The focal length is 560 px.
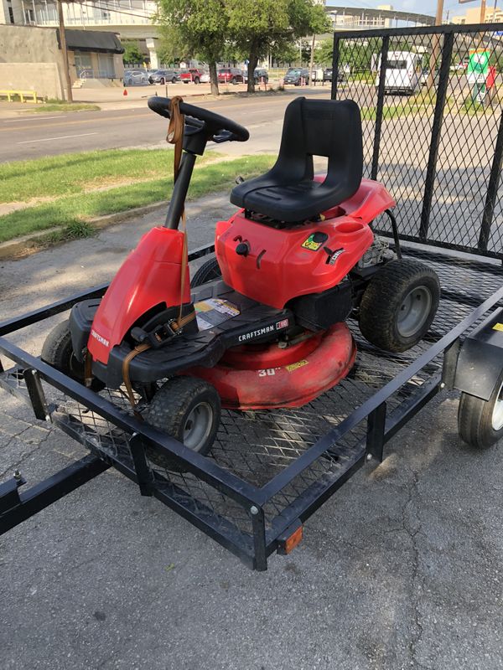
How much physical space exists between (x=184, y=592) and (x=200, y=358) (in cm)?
89

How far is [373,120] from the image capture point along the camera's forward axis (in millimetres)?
4898

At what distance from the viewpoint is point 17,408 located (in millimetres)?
3191

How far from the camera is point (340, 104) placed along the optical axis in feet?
9.05

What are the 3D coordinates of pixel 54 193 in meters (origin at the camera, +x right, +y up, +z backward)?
(-2.81, 2.02, -7.96)

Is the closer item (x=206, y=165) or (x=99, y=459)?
(x=99, y=459)

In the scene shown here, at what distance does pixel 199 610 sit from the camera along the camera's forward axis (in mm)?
2021

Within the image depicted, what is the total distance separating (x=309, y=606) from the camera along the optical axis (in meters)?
2.02

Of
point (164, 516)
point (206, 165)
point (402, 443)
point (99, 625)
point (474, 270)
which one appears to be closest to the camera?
point (99, 625)

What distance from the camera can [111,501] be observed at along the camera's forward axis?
2527 millimetres

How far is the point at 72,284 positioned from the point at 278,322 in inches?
112

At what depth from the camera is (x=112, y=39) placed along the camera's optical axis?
50.4 metres

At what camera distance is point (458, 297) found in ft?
12.6

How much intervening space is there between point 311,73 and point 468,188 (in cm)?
4308

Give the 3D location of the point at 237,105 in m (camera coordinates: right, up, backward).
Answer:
(-0.64, 10.72, -26.03)

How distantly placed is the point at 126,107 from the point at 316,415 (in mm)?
25802

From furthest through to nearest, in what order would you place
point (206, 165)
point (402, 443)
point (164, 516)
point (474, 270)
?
point (206, 165), point (474, 270), point (402, 443), point (164, 516)

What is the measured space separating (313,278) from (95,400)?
1.18 meters

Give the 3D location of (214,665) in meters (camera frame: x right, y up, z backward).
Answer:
(-0.12, -1.08, -1.82)

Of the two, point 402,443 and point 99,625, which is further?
point 402,443

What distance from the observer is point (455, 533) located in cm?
231

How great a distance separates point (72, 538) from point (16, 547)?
224 mm
